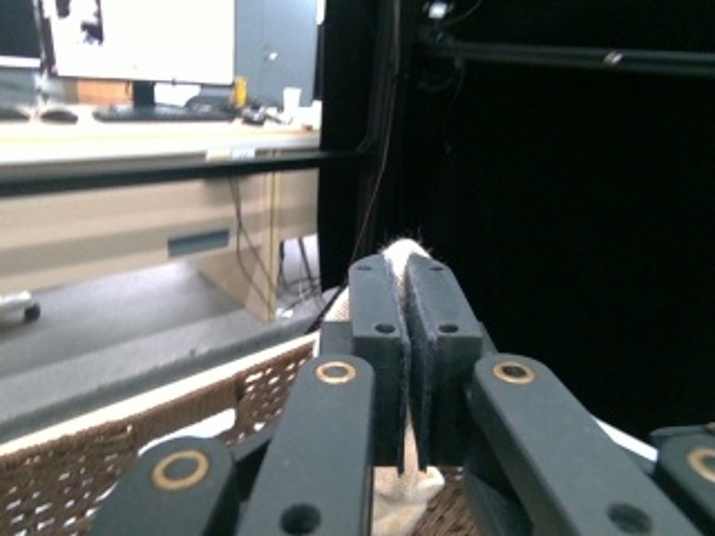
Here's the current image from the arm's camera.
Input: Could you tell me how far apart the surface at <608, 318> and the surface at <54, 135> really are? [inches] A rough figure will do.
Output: Best guess: 59 in.
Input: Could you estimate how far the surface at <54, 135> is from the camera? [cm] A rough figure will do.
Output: Maybe 121 cm.
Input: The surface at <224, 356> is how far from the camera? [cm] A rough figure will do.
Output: It's roughly 166 cm from the lens.
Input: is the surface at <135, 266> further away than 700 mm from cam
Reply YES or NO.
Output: YES
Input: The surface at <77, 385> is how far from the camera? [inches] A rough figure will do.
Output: 57 in.
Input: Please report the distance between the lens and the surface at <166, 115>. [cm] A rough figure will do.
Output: I'd estimate 155 cm.
